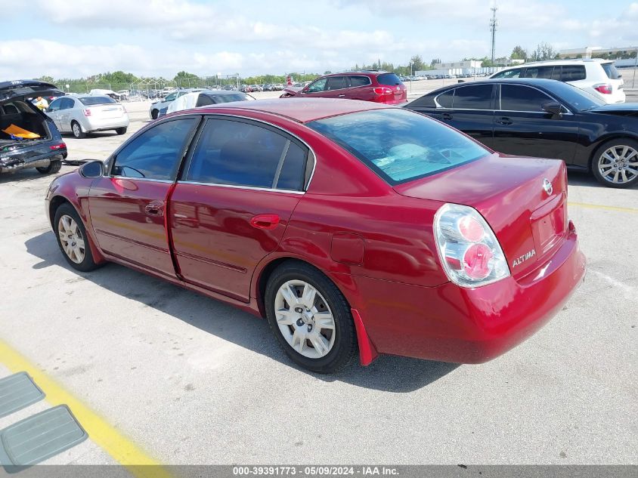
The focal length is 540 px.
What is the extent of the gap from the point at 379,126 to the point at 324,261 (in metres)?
1.16

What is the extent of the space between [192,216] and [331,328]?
127 cm

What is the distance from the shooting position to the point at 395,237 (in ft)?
8.53

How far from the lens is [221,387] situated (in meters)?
3.14

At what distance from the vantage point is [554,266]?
9.65ft

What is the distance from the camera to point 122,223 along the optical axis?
14.0ft

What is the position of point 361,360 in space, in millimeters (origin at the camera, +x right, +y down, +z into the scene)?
(233, 665, 2922)

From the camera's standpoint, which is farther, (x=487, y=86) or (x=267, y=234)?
(x=487, y=86)

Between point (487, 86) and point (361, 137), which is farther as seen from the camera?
point (487, 86)

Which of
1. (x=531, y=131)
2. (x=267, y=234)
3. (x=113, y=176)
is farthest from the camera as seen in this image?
(x=531, y=131)

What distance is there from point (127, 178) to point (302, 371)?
84.7 inches

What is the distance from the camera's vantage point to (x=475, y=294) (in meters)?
2.49

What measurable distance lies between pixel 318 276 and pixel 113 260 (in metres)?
2.48

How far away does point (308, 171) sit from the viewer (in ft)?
10.2

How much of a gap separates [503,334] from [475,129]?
6.21 m

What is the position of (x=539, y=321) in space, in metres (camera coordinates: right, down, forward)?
(1.13, 0.42, 2.75)

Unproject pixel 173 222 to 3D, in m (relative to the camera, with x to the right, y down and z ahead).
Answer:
(-1.02, -0.12, 3.76)

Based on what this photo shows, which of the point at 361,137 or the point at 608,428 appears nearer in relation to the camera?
the point at 608,428

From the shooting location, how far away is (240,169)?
3454 mm

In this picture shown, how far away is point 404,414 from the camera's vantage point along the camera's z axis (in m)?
2.80

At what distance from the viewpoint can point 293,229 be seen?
2.99m

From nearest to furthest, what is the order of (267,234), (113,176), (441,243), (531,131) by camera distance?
(441,243) < (267,234) < (113,176) < (531,131)

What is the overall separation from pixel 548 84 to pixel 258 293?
20.8ft
